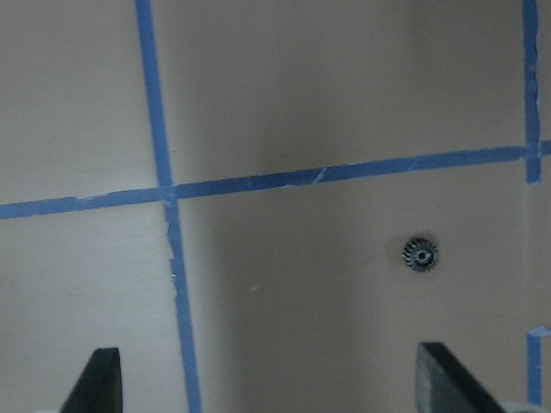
Does the small black bearing gear at pixel [420, 251] lie closer than 10 cm to the tips of the claw?
No

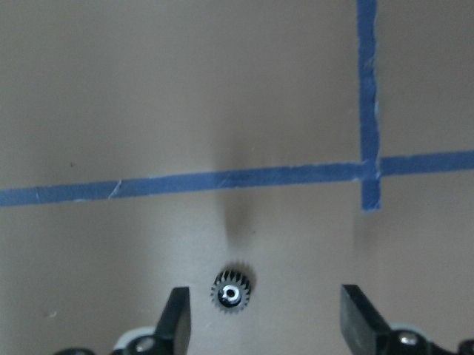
Does the small black bearing gear at pixel [231, 288] lie closer than 6 cm to the tips of the claw?
Yes

